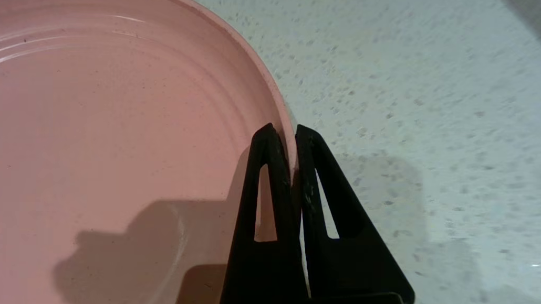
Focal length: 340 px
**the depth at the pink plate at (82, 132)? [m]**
0.173 metres

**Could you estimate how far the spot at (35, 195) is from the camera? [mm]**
162 millimetres

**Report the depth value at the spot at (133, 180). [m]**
0.164 metres

